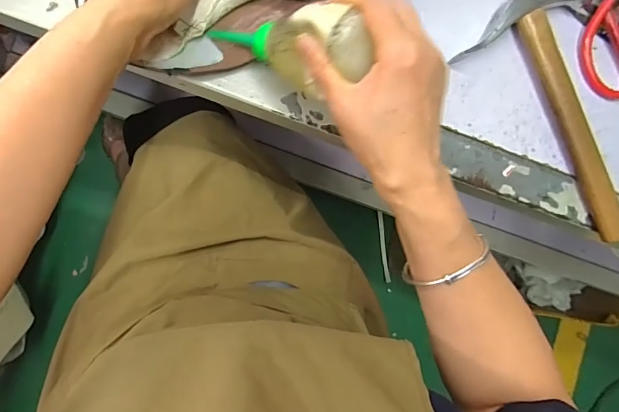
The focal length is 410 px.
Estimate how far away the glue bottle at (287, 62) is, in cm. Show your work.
Opposite edges: (214, 40), (349, 5)
Physical span ~ 10.1 cm
Span in the image = sqrt((349 - 214)**2 + (40 - 5)**2) = 139 px
Depth = focal length * physical span / span in the image = 410 * 10.1 / 139 = 29.8 cm
